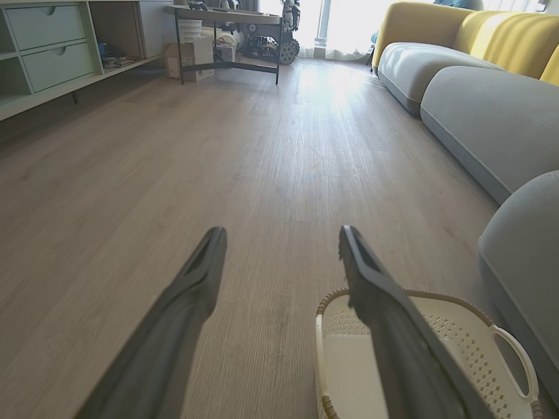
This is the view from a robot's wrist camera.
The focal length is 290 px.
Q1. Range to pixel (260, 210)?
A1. 0.917 metres

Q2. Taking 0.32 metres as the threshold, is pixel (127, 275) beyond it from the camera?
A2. Yes

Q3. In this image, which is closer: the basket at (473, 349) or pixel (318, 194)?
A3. The basket at (473, 349)

